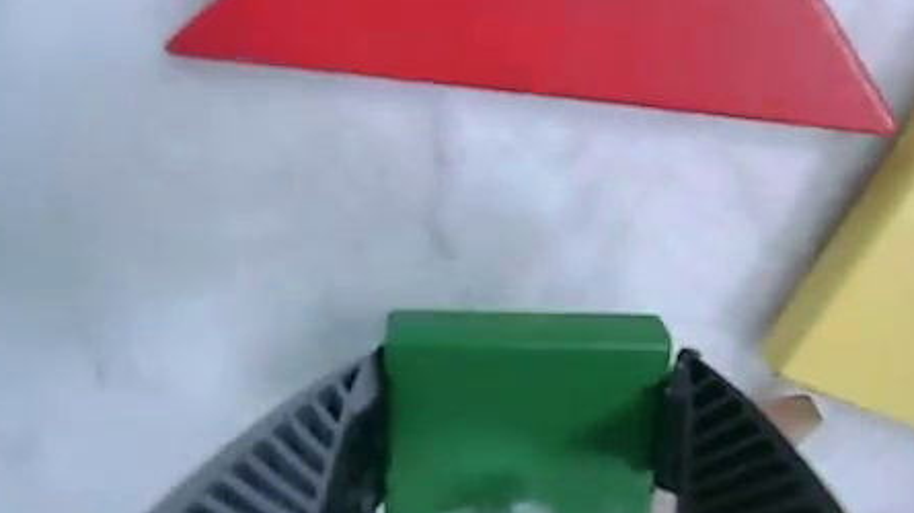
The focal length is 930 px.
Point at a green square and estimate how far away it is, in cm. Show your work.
Position in the image: (522, 413)
Edges: (391, 442), (652, 442)
Span in pixels = 652 - 391 = 261 px
True span ≈ 3.3 cm
Distance = focal length × true span / span in pixels = 930 × 3.3 / 261 = 11.8 cm
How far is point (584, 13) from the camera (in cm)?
11.4
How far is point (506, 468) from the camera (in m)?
0.12
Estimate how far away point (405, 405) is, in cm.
11.5
